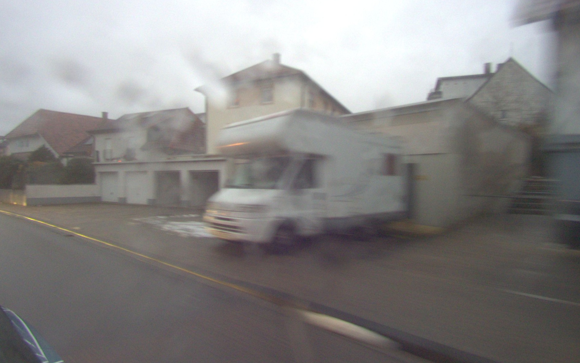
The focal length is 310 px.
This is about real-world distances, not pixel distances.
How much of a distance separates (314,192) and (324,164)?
71 centimetres

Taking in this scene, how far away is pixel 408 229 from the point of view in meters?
10.4

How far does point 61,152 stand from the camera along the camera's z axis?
3589 centimetres

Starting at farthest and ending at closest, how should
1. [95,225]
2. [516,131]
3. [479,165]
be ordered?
[516,131], [95,225], [479,165]

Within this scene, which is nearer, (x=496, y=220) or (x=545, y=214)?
(x=496, y=220)

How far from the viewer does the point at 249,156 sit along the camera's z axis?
6.93 meters

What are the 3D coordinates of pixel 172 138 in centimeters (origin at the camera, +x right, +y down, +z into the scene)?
(-1129, -400, 2978)

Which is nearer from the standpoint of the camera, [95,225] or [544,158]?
[95,225]

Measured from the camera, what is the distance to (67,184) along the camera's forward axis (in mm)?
20579

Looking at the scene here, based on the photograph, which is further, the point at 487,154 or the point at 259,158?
the point at 487,154

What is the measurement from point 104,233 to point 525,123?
19355 mm

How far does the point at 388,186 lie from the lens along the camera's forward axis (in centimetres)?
882

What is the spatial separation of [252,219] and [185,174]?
1328 cm

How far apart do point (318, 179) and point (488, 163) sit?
6.75 m

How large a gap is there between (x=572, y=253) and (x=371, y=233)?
12.9 feet

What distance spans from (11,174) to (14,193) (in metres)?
1.49

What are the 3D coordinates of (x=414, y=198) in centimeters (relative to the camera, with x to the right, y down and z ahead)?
(401, 53, 1024)

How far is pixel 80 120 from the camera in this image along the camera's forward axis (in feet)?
142

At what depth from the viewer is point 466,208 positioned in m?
9.11

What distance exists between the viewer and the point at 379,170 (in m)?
8.47

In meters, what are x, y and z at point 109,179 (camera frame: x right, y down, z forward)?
(-12.64, -0.11, 21.66)

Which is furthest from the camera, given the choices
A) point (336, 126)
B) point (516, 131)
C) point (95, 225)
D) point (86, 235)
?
point (516, 131)

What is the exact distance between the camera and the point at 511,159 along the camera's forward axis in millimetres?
12380
